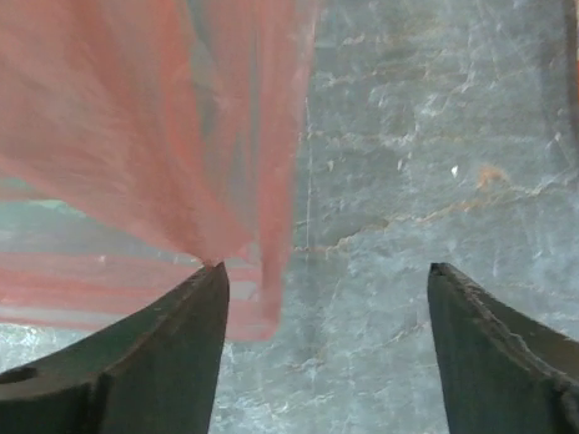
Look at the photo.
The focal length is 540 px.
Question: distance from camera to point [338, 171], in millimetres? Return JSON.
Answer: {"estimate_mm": 296}

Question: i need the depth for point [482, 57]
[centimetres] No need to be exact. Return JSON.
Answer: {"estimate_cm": 32}

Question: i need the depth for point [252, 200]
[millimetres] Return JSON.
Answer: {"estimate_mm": 286}

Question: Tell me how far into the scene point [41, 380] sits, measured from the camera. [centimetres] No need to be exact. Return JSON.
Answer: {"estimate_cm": 7}

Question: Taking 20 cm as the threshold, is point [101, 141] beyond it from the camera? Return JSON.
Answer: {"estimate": true}

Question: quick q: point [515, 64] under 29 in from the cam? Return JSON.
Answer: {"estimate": true}

